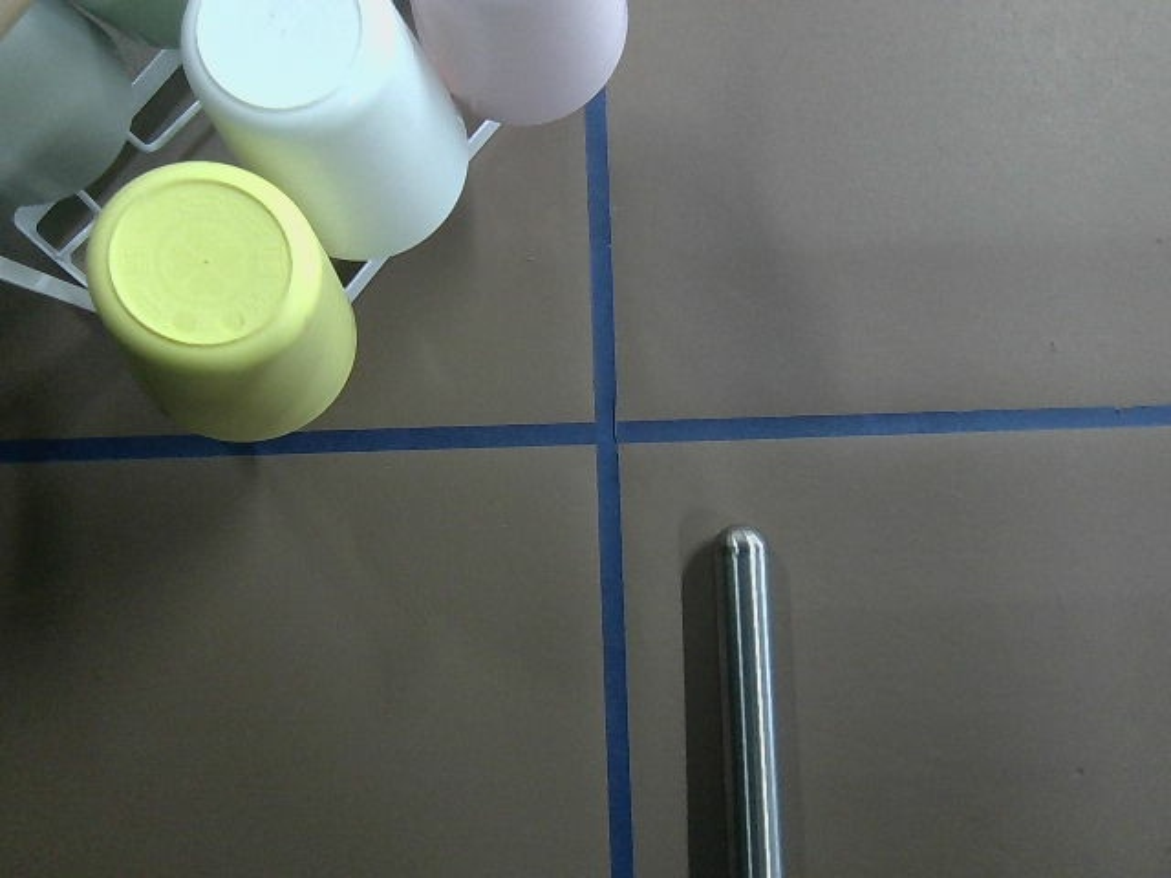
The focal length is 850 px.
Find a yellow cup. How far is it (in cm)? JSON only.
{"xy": [216, 291], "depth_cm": 21.9}
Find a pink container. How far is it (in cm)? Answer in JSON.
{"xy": [526, 63], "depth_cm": 27.1}
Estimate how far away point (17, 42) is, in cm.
25.2
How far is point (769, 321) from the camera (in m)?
0.383
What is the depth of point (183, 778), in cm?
36.2
